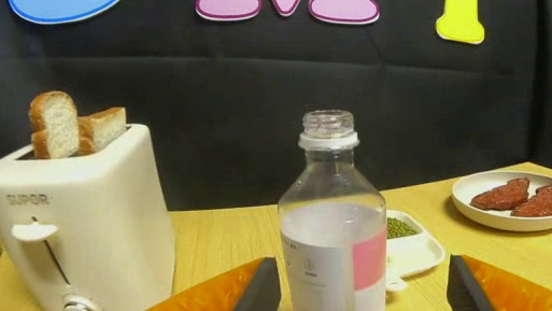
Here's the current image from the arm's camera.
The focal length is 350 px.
[request] Quick one: depth of point (392, 135)? A rough figure will do.
[reply] Roughly 27 inches
[request] Can you tell how far point (416, 107) is from the camera? A rough figure will do.
[reply] Roughly 27 inches
[request] How far is point (244, 187) from me, looking through this camera? A rough figure will do.
[reply] Roughly 24 inches
[request] So how far away from us is point (193, 36) in this picture? A rough figure will do.
[reply] Roughly 21 inches
